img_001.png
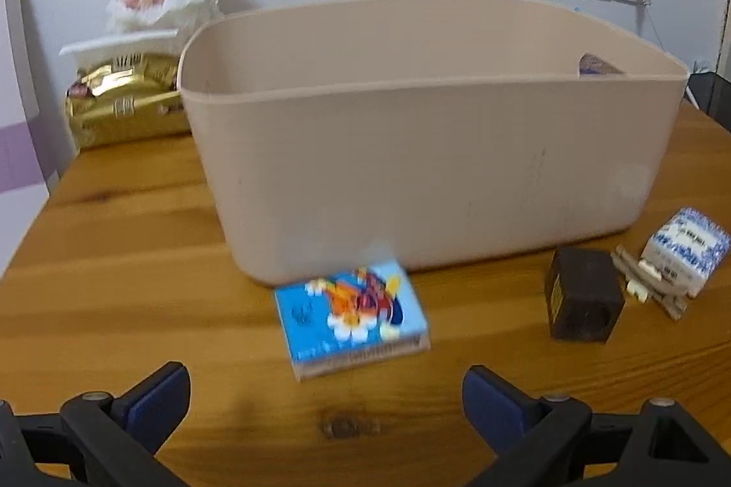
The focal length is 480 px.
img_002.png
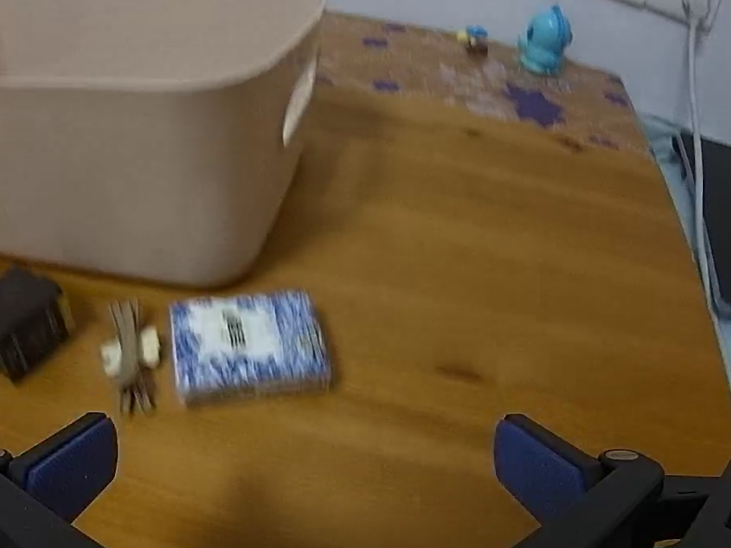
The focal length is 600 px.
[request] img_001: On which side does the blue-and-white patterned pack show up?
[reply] right
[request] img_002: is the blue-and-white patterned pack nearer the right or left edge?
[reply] left
